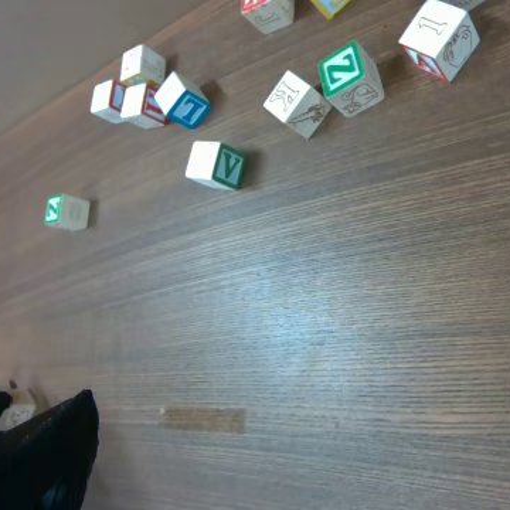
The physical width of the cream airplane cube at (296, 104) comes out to 3.8cm.
